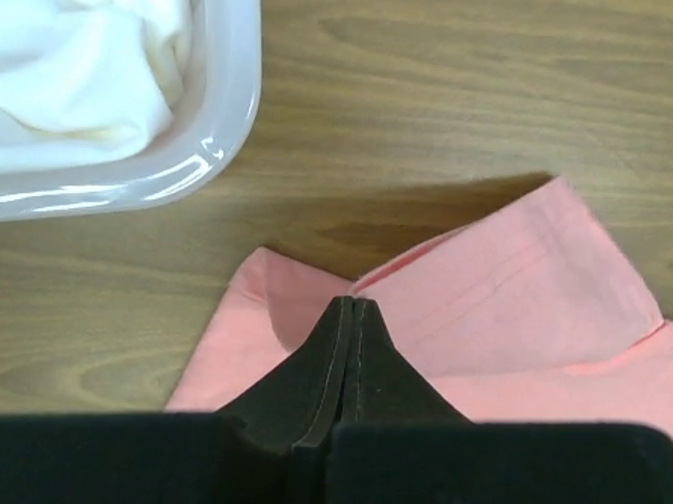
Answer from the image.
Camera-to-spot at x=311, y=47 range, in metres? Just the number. 0.263
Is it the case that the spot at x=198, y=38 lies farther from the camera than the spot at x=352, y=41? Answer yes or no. no
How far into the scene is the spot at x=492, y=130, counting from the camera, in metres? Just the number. 0.279
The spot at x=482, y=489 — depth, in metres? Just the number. 0.031
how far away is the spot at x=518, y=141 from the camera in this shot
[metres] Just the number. 0.281
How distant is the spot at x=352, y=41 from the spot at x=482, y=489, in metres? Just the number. 0.257
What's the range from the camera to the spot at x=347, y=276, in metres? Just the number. 0.284
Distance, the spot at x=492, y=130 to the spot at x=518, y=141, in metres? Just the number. 0.014
